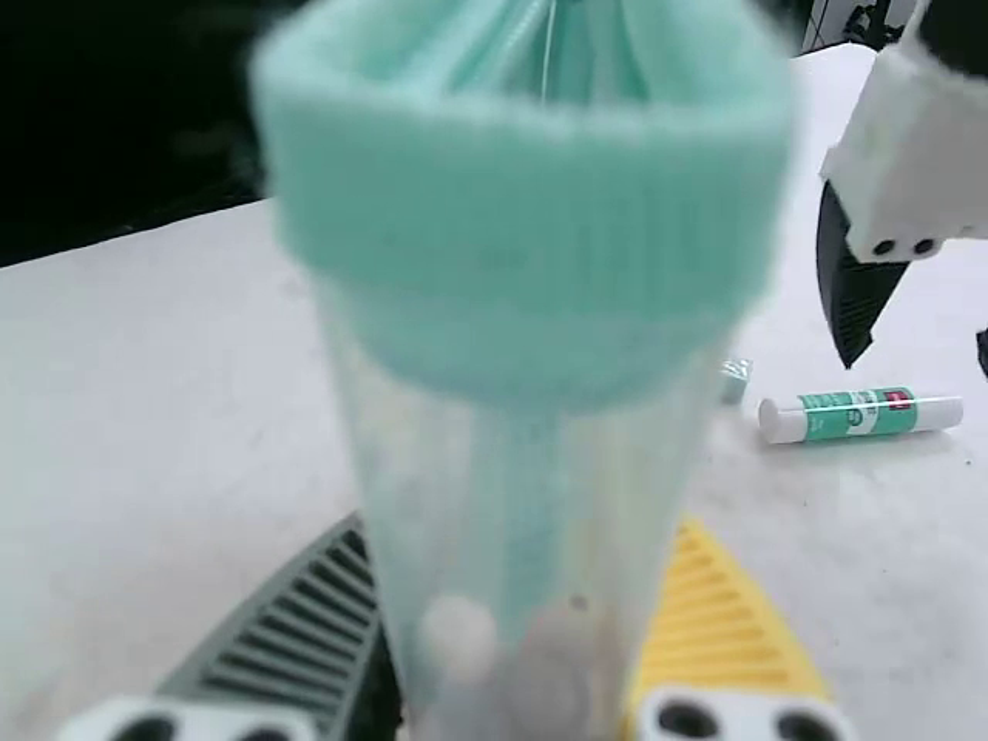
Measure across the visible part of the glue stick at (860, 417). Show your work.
Actual size ≈ 1.8 cm
Endpoints: (858, 391), (862, 435)
Size in pixels = √((862 − 858)² + (435 − 391)²) = 44 px
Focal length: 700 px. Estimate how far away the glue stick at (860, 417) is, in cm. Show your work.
Depth = focal length × actual size ÷ size in pixels = 700 × 1.8 ÷ 44 = 28.6 cm
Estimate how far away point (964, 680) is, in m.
0.21
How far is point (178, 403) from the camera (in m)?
0.34
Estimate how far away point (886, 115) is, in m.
0.16
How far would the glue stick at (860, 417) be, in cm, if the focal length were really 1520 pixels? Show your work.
Depth = focal length × actual size ÷ size in pixels = 1520 × 1.8 ÷ 44 = 62.2 cm
